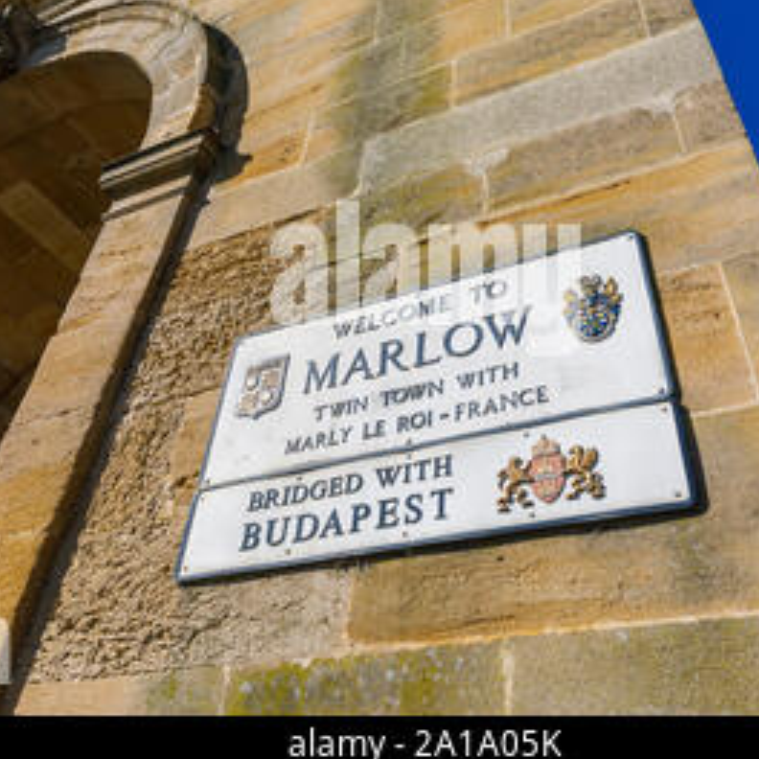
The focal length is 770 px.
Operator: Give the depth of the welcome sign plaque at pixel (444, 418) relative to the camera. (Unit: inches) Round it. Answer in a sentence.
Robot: Seen from the camera, the welcome sign plaque at pixel (444, 418) lies at a depth of 59 in.
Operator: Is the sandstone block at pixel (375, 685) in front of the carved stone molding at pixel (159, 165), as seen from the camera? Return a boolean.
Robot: True
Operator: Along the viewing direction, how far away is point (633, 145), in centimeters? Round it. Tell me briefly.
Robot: The depth of point (633, 145) is 181 cm.
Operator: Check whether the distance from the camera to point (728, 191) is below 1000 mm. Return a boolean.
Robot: False
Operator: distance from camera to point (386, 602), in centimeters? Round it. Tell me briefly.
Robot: From the lens, point (386, 602) is about 135 cm away.
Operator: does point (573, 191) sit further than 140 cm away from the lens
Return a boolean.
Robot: True
